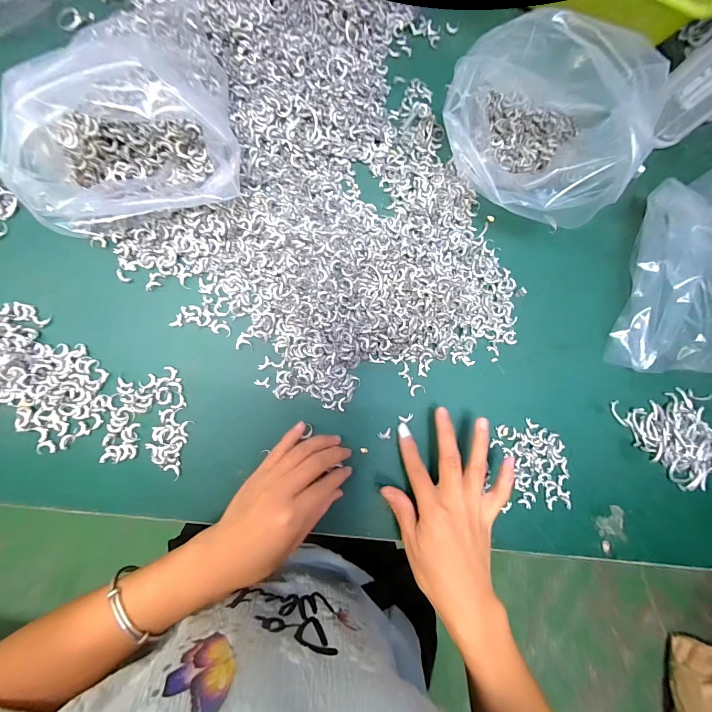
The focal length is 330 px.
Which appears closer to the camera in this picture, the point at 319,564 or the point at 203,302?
the point at 203,302

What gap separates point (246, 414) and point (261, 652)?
0.174 metres

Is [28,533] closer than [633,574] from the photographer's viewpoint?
Yes

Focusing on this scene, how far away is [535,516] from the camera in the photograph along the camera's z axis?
1.058 ft

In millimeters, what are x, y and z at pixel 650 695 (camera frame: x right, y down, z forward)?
(938, 1082, 1030)

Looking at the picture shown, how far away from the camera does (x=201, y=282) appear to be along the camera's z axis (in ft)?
1.041

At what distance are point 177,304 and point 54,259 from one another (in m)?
0.118

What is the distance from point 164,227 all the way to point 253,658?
34.7 cm

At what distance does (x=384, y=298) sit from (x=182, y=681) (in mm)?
311

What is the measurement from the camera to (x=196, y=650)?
19.7 centimetres

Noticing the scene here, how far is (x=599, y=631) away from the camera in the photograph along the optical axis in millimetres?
1052

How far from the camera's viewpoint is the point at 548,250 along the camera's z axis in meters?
0.371

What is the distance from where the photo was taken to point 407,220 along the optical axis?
34.8cm

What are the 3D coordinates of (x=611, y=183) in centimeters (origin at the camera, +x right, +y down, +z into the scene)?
(20.5, -13.8, 27.1)

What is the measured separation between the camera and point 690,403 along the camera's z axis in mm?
359

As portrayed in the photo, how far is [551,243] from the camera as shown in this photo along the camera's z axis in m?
0.373

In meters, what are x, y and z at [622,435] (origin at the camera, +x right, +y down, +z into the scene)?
(0.281, 0.084, 0.350)

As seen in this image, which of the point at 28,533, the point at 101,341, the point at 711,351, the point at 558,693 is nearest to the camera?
the point at 101,341

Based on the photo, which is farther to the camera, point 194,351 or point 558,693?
point 558,693

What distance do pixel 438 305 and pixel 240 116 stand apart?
0.273m

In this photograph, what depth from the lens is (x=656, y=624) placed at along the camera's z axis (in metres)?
1.078

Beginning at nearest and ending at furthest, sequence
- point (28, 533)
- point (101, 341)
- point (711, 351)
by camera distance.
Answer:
point (101, 341)
point (711, 351)
point (28, 533)

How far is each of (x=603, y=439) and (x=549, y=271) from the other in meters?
0.188
